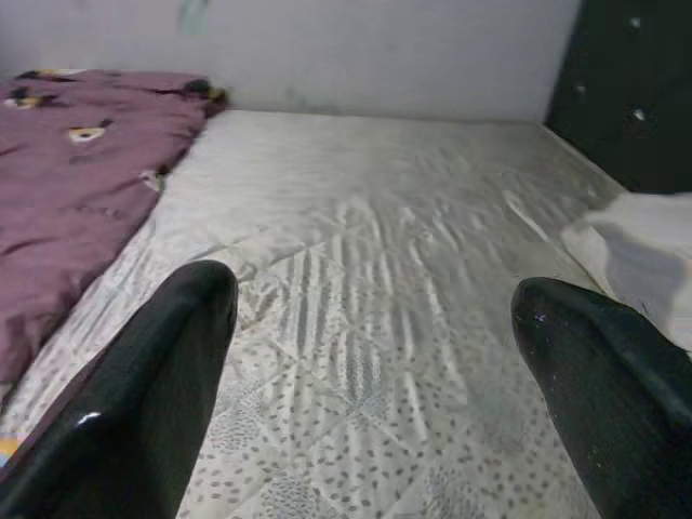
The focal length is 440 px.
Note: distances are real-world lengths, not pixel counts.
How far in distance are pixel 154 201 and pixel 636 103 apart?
1.15 metres

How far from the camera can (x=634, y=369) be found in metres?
0.06

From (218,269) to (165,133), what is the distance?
45.61 inches

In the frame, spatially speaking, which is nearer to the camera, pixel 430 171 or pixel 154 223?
pixel 154 223

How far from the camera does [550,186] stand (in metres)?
1.11

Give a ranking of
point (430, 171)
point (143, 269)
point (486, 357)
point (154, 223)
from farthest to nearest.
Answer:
point (430, 171) → point (154, 223) → point (143, 269) → point (486, 357)

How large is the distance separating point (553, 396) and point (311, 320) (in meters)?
0.57

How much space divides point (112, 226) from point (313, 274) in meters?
0.38

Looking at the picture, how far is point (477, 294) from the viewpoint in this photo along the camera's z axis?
72.6 cm

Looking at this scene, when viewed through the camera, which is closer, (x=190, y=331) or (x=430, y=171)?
(x=190, y=331)

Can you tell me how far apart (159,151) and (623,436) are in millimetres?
1119

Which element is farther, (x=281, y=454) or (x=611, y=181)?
(x=611, y=181)

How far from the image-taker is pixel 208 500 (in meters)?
0.43

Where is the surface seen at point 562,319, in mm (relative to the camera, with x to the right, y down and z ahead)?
(40, 11, 82)

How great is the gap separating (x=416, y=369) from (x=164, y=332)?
54.3cm

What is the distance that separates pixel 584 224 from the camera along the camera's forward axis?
32.15 inches

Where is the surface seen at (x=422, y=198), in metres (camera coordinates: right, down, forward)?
(0.166, -0.138, 1.002)

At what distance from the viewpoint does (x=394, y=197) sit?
997 mm

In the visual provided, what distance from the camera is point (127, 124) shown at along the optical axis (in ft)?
3.76

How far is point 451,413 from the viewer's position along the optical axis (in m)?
0.53

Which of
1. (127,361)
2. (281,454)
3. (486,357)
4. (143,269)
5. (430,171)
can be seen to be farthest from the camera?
(430,171)

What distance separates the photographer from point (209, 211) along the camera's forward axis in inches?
35.03

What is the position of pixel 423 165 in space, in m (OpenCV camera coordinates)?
(0.195, -0.245, 1.159)
